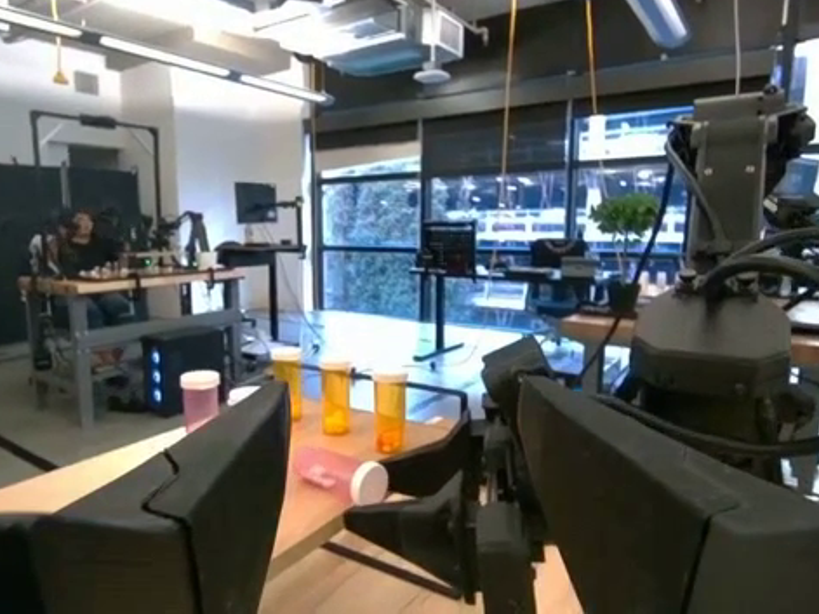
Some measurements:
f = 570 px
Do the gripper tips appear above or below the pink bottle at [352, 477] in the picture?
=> In the picture, the gripper tips are above the pink bottle at [352, 477].
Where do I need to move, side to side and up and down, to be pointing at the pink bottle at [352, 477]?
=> Roughly 11mm to the left and 180mm down.
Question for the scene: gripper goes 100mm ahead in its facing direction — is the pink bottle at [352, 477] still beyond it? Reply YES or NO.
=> YES
